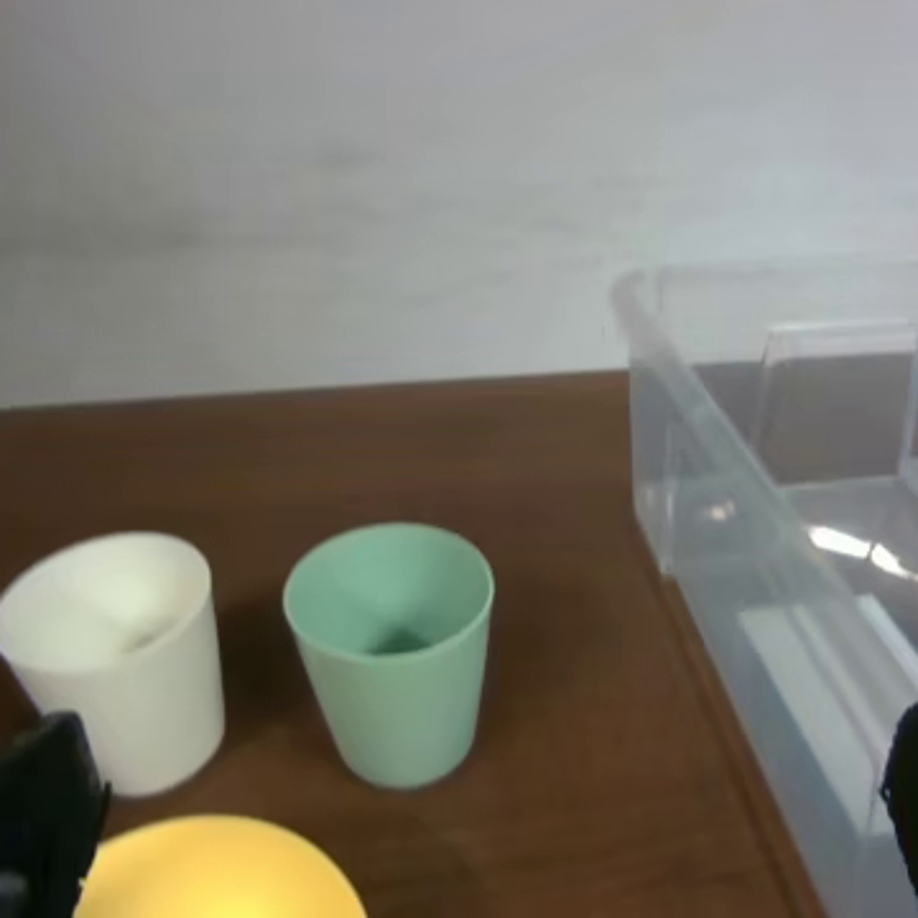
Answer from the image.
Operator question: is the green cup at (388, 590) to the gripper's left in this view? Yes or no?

Yes

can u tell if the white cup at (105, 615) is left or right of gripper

That's left.

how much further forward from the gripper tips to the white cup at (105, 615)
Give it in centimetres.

21 centimetres more.

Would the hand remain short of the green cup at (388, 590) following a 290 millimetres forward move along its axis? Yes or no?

No

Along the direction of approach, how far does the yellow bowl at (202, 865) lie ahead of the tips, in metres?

About 0.11 metres along the axis.

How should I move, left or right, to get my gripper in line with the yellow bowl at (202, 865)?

Left, that's it.

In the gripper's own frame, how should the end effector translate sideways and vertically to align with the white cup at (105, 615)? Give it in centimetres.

The sideways and vertical offset from the gripper's axis to the white cup at (105, 615) is 17 centimetres to the left and 14 centimetres down.

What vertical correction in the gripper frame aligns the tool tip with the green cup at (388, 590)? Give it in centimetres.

The TCP, moving up or down in gripper coordinates to center on the green cup at (388, 590), needs to go 13 centimetres down.

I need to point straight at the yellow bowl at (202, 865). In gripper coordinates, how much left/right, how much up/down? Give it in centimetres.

You'd move 10 centimetres to the left and 17 centimetres down.

